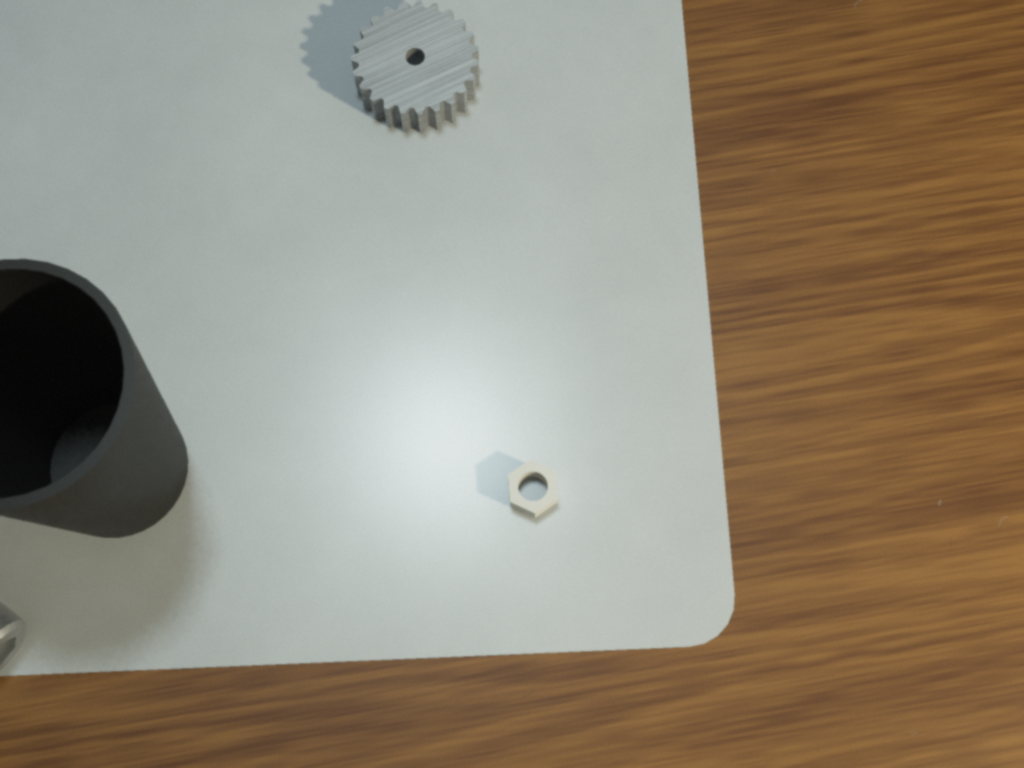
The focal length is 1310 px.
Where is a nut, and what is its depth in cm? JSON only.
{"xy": [539, 473], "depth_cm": 44.1}
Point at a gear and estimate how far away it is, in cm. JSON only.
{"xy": [416, 66], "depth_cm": 47.6}
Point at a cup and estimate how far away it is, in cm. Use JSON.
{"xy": [77, 409], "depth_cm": 44.5}
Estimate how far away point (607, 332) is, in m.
0.463
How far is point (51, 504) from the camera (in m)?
0.348
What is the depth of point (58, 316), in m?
0.384
